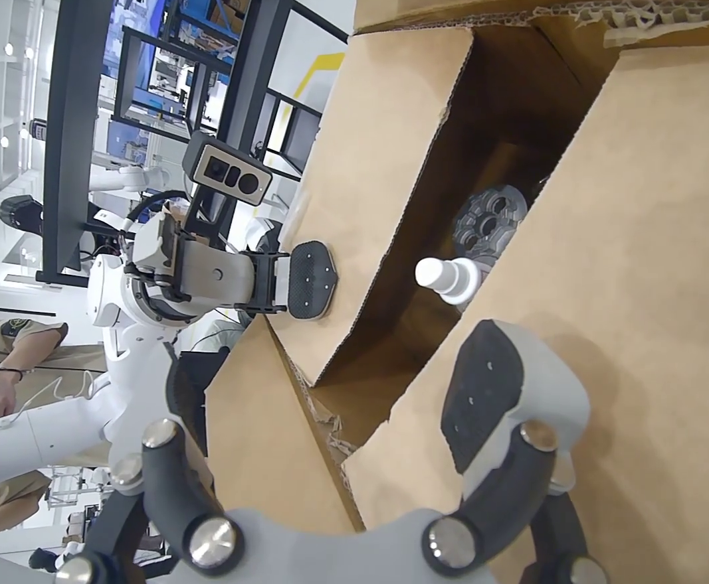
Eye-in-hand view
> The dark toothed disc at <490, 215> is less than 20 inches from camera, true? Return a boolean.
true
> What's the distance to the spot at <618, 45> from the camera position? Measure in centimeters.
9.9 centimeters
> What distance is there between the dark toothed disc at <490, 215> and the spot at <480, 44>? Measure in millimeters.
113 millimeters
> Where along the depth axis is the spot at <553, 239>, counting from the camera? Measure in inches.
4.2 inches
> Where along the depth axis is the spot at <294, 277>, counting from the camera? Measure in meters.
0.249 meters
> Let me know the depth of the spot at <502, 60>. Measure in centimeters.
15.7 centimeters
